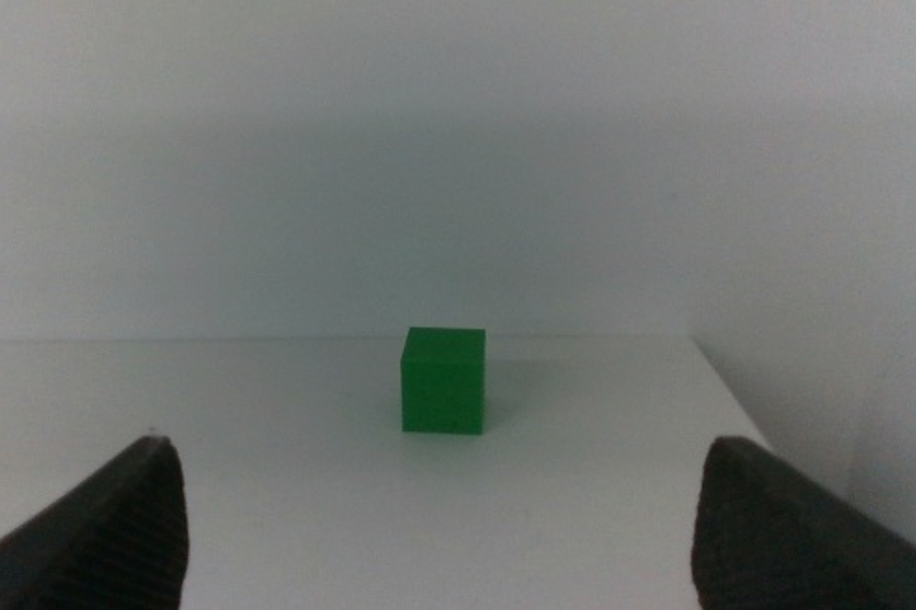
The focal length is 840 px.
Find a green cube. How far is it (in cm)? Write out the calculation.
Pixel: (445, 350)
Endpoints: (441, 431), (443, 329)
Span in the image = √((443 − 441)² + (431 − 329)²) = 102 px
Real span ≈ 6.8 cm
Distance = focal length × real span ÷ span in the image = 840 × 6.8 ÷ 102 = 56.0 cm
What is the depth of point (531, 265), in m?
0.654
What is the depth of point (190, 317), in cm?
66.2
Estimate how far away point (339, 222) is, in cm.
63.8
